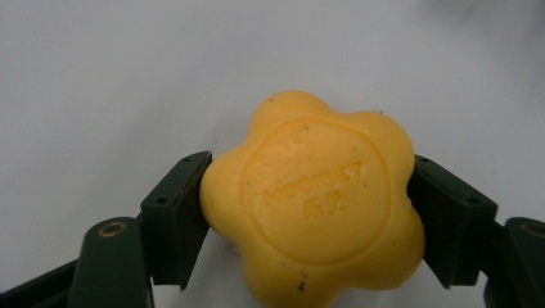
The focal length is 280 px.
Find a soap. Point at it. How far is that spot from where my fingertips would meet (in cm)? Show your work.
Where the fingertips would meet: pixel (296, 172), depth ≈ 11.4 cm
Soap: pixel (305, 202), depth ≈ 6.7 cm
Forward = object depth - fingertip depth = 6.7 - 11.4 = -4.7 cm
Right of the fingertips ≈ -0.2 cm
Down from the fingertips ≈ 0.4 cm
Total distance = √(forward² + right² + down²) = √((-4.7)² + (-0.2)² + 0.4²) = 4.7 cm
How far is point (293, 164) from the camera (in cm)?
6.8
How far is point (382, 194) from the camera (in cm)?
6.7
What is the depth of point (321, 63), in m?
0.131
